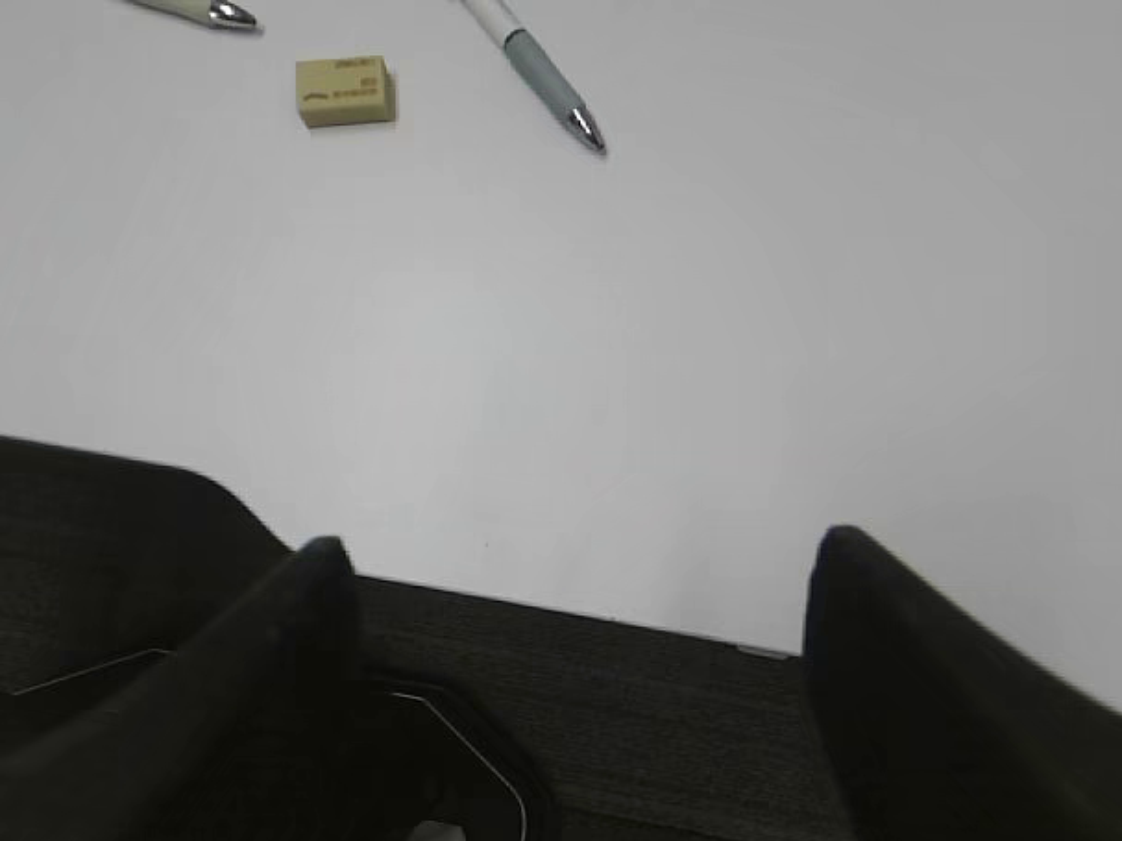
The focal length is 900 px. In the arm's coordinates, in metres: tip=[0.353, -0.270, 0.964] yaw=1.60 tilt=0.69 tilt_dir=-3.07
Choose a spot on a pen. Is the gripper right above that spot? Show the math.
Pen: pixel (531, 63)
Going straight down, the gripper lands at: (599, 628)
Gap right in the picture ~ -0.022 m
Gap up in the picture ~ 0.202 m
Picture right, in the arm's axes = (cos(yaw), sin(yaw)) = (cos(1.60), sin(1.60)) = (-0.029, 1.000)
Picture up, in the arm's axes = (-sin(yaw), cos(yaw)) = (-1.000, -0.029)
Move = gap right * picture right + gap up * picture up = -0.022 * (-0.029, 1.000) + 0.202 * (-1.000, -0.029) = (-0.201, -0.028) m
Goal = tip + move = (0.353, -0.270) + (-0.201, -0.028) = (0.152, -0.298) m
Distance to move = sqrt((-0.201)**2 + (-0.028)**2) = 0.203 m
Lined up (within 0.02 m)? 0.203 >= 0.02, so no
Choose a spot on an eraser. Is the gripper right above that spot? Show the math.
Eraser: pixel (339, 91)
Going straight down, the gripper lands at: (599, 628)
Gap right in the picture ~ -0.090 m
Gap up in the picture ~ 0.190 m
Picture right, in the arm's axes = (cos(yaw), sin(yaw)) = (cos(1.60), sin(1.60)) = (-0.029, 1.000)
Picture up, in the arm's axes = (-sin(yaw), cos(yaw)) = (-1.000, -0.029)
Move = gap right * picture right + gap up * picture up = -0.090 * (-0.029, 1.000) + 0.190 * (-1.000, -0.029) = (-0.187, -0.096) m
Goal = tip + move = (0.353, -0.270) + (-0.187, -0.096) = (0.166, -0.366) m
Distance to move = sqrt((-0.187)**2 + (-0.096)**2) = 0.210 m
Lined up (within 0.02 m)? 0.210 >= 0.02, so no
